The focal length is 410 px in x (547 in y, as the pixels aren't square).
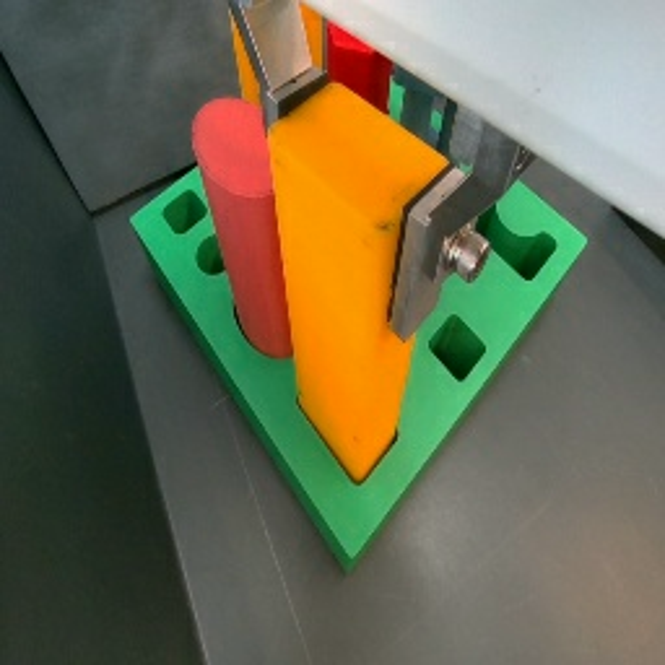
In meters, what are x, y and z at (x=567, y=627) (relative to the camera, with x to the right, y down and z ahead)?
(0.141, 0.127, 0.234)

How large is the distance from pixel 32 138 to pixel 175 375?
18.6cm

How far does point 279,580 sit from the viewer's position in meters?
0.245

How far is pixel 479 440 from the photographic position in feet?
0.914

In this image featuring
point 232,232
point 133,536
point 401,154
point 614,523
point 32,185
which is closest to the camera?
point 401,154

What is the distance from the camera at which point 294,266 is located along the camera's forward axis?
6.15 inches

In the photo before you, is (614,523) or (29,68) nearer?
(614,523)

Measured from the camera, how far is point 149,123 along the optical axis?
359 mm

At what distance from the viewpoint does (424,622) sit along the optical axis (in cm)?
23.6

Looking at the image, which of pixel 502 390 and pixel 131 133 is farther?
pixel 131 133

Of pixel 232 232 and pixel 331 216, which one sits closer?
pixel 331 216

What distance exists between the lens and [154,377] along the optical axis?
298 mm

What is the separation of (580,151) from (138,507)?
252 mm

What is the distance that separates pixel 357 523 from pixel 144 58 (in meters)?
0.336

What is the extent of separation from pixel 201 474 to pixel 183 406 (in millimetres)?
41

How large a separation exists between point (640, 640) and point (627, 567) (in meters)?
0.029

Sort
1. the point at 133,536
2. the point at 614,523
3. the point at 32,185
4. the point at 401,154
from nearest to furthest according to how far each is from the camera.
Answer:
the point at 401,154 → the point at 133,536 → the point at 614,523 → the point at 32,185

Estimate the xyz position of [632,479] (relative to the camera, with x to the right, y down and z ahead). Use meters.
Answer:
(0.204, 0.072, 0.267)

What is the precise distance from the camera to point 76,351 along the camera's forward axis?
0.252 m

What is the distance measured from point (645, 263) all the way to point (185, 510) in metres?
0.387

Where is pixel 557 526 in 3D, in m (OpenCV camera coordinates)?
(0.148, 0.091, 0.256)

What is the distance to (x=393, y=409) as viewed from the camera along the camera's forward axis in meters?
0.198

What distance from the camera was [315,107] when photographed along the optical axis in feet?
0.443
